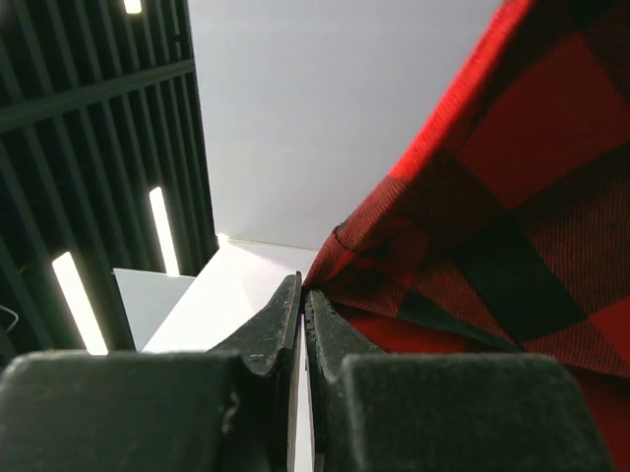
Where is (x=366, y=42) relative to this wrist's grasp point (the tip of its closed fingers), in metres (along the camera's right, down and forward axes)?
(0.088, -0.308, 0.415)

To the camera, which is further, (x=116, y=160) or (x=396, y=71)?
(x=116, y=160)

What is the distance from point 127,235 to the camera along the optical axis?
3.786 m

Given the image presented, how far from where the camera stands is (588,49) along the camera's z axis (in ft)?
0.344

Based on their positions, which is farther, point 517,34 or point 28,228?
point 28,228

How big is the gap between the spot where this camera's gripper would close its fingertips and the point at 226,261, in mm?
667

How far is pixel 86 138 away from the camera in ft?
10.479

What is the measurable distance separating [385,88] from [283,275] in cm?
37.7

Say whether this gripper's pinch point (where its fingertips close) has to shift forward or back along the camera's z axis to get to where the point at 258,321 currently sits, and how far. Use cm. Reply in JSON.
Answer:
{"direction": "back", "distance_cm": 5.1}

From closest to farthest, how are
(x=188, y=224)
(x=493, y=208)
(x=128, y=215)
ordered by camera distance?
(x=493, y=208), (x=128, y=215), (x=188, y=224)

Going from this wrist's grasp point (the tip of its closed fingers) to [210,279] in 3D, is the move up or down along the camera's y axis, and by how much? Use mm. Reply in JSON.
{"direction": "down", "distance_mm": 61}

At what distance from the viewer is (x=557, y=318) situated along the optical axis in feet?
0.473

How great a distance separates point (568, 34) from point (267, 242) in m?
0.740

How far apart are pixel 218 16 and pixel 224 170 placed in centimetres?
26.9

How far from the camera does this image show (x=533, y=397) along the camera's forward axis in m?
0.031

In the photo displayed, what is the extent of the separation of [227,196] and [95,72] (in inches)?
122.96

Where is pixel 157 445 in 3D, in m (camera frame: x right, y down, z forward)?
(-0.011, 0.016, 0.029)

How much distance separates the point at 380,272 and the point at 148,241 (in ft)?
13.500

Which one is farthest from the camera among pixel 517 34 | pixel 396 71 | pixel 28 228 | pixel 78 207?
pixel 78 207

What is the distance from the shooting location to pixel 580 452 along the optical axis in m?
0.029

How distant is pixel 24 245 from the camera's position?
10.272 feet

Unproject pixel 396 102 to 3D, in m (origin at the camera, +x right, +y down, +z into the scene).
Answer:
(0.136, -0.210, 0.594)

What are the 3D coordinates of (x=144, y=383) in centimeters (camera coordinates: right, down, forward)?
(-1.4, 1.2, 3.2)

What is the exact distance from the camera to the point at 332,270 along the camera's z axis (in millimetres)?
130

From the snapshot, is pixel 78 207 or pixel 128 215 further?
pixel 128 215

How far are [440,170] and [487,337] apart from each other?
0.236 ft

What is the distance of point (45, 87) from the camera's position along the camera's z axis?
292.2cm
